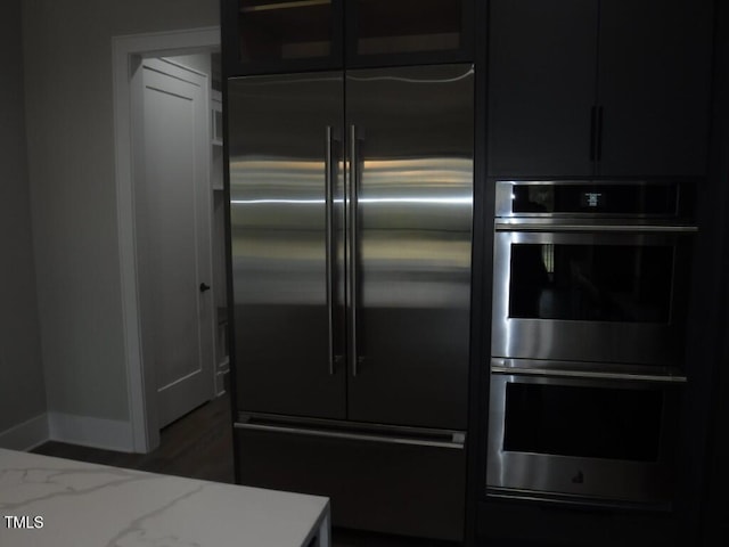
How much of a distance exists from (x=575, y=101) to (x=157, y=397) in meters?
2.93

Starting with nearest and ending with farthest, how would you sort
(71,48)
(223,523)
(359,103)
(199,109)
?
(223,523), (359,103), (71,48), (199,109)

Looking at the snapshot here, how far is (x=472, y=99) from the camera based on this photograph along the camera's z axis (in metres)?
2.02

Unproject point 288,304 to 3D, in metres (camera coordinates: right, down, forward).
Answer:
(-0.33, 0.14, 2.26)

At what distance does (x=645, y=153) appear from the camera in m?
1.95

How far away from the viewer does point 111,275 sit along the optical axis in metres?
3.15

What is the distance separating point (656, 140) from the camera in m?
1.94

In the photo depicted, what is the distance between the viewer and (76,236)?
317cm

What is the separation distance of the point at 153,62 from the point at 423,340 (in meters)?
2.55

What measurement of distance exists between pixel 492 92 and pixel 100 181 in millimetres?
2329

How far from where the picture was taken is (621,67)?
76.4 inches

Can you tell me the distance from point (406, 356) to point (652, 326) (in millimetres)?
966

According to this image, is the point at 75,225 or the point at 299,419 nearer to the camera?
the point at 299,419

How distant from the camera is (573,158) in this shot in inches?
78.5

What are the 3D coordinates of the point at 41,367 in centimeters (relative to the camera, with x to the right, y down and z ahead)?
(-206, 60, 332)

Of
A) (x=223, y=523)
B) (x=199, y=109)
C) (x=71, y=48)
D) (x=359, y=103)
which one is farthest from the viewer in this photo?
(x=199, y=109)

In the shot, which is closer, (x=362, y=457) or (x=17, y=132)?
(x=362, y=457)

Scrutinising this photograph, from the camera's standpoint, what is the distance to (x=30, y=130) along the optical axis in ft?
10.4

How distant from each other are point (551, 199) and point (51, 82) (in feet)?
9.65

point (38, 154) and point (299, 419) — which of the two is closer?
point (299, 419)

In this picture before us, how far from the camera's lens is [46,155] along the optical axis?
317 centimetres

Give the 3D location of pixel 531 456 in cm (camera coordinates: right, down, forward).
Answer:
(69, 75, 215)

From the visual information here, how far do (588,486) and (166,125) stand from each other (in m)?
3.22
